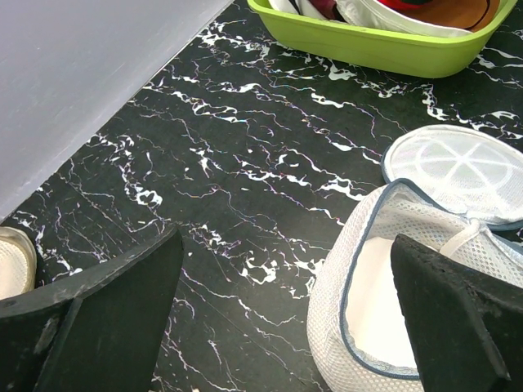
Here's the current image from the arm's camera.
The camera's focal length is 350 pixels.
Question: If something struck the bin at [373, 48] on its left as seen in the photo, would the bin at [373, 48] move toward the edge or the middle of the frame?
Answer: The edge

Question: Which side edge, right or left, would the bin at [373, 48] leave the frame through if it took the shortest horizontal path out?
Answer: Right

